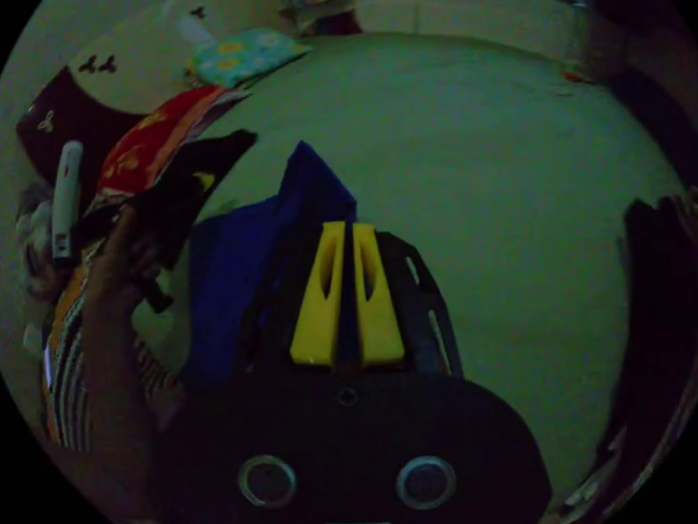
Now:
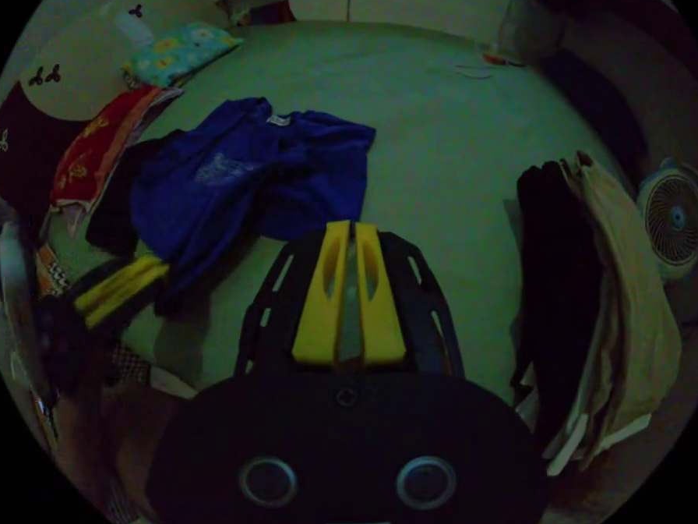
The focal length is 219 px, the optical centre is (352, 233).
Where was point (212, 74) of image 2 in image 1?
[277, 80]
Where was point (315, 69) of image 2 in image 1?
[394, 77]
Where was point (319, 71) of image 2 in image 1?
[399, 79]
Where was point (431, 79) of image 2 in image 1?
[519, 94]
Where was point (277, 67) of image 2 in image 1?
[350, 74]
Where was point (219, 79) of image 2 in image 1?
[286, 84]
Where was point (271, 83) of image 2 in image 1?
[346, 89]
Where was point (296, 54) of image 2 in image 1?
[368, 62]
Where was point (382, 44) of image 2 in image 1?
[456, 57]
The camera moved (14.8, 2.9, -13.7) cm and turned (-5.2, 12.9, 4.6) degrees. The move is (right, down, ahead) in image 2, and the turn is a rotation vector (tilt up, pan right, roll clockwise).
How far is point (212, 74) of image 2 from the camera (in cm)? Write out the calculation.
In image 1: (277, 80)
Lens distortion: too large to triangulate
Depth ~ 122.3 cm
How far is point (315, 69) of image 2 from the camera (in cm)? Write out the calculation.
In image 1: (394, 77)
Lens distortion: too large to triangulate
Depth ~ 106.3 cm
